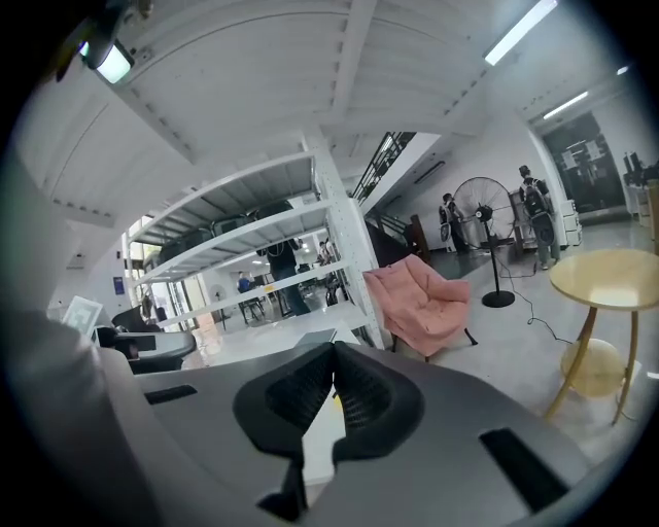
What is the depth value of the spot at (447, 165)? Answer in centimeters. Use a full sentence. The z-distance from the camera to the spot at (447, 165) is 328.2 cm.
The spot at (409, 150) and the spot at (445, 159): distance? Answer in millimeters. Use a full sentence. The 3D distance between the spot at (409, 150) and the spot at (445, 159) comes to 1201 mm.
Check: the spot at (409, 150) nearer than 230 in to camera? Yes
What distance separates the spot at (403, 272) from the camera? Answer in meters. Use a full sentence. In camera coordinates, the spot at (403, 272) has a depth of 1.583 m.
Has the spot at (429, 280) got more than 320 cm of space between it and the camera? No
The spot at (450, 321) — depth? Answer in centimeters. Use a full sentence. Measured from the camera, the spot at (450, 321) is 94.2 cm away.
